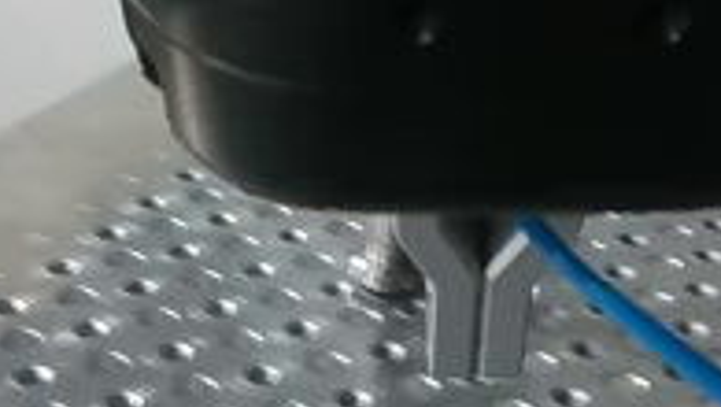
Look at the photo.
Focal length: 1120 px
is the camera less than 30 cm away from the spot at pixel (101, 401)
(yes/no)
Yes
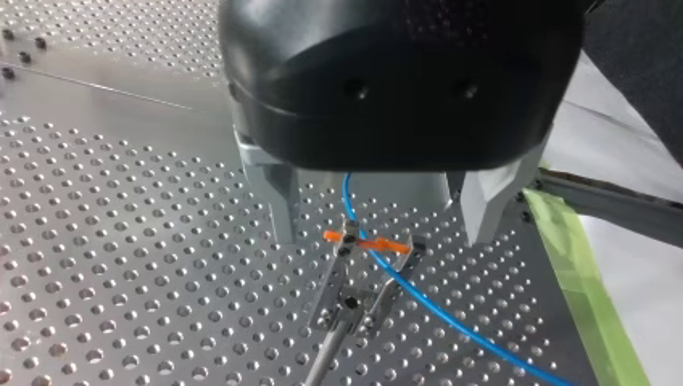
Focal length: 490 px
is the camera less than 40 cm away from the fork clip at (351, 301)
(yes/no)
Yes
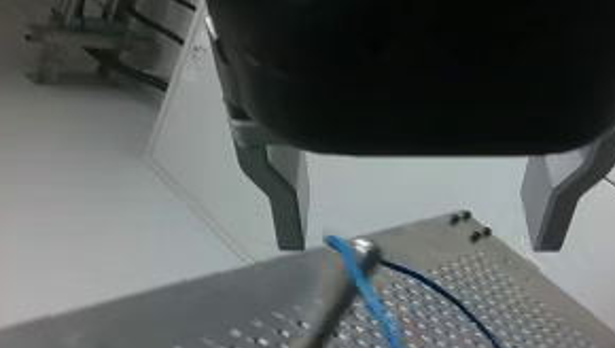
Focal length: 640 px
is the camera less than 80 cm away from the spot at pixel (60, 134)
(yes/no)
No
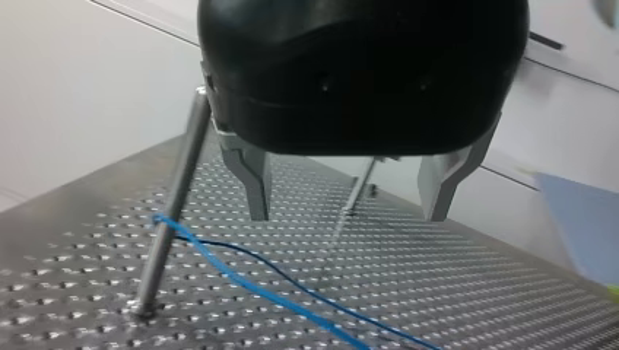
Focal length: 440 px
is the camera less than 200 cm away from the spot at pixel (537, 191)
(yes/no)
Yes
